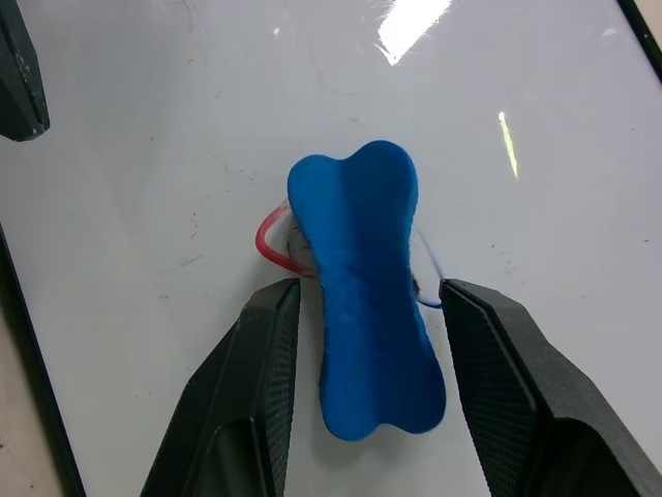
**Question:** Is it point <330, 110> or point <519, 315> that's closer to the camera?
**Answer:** point <519, 315>

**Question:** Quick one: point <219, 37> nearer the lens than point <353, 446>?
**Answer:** no

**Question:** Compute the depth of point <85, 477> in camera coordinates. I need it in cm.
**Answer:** about 10.9 cm

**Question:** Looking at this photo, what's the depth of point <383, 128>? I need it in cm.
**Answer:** about 13.1 cm

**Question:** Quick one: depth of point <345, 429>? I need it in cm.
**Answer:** about 9.8 cm

